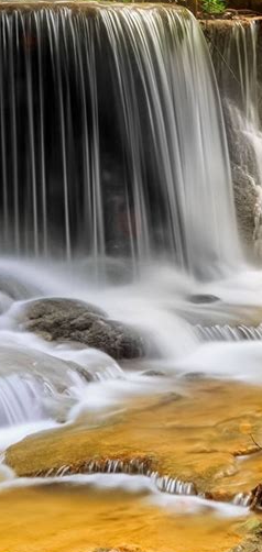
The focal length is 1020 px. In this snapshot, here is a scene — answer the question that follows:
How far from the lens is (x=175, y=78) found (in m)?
10.6

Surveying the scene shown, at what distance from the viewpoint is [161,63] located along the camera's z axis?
10473 millimetres

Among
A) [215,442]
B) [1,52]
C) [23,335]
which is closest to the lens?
[215,442]

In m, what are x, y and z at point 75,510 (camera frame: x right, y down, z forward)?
(-0.25, 1.07, 4.70)

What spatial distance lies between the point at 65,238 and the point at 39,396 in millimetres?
3693

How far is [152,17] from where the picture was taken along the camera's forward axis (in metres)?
10.4

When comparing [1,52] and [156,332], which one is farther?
[1,52]

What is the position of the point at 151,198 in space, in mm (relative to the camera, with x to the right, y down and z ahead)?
(210, -800, 10452)

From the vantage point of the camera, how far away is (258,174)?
11322 mm

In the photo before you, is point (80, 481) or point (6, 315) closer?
point (80, 481)

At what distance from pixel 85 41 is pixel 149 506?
6.28 metres

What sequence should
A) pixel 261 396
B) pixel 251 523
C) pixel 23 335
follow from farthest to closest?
pixel 23 335
pixel 261 396
pixel 251 523

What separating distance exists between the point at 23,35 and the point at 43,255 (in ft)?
6.97

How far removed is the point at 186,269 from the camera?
10.2 meters

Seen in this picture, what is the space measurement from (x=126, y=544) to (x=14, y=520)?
2.17 feet

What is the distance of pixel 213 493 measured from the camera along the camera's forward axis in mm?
4682

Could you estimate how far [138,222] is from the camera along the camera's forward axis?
10.3 m

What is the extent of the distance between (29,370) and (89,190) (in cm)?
375

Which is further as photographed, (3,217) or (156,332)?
(3,217)

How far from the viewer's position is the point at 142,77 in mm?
10317

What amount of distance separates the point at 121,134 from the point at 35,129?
0.91 meters

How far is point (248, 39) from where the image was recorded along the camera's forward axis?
11.9 metres

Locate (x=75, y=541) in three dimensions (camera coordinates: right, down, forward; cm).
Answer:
(-23, 111, 432)
